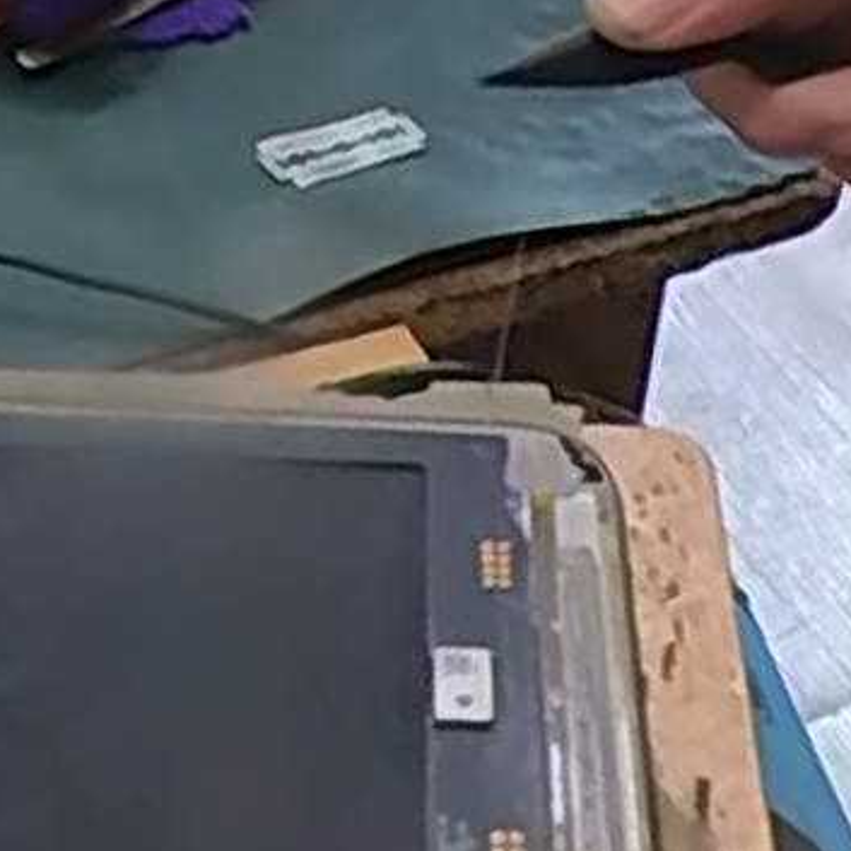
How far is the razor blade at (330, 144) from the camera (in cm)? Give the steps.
Edge pixels: (263, 169), (422, 127)
Actual span ≈ 4.1 cm
Apparent span = √((422 − 263)² + (169 − 127)²) = 164 px
Focal length ≈ 1840 px
Distance = focal length × actual span ÷ apparent span = 1840 × 4.1 ÷ 164 = 46.0 cm
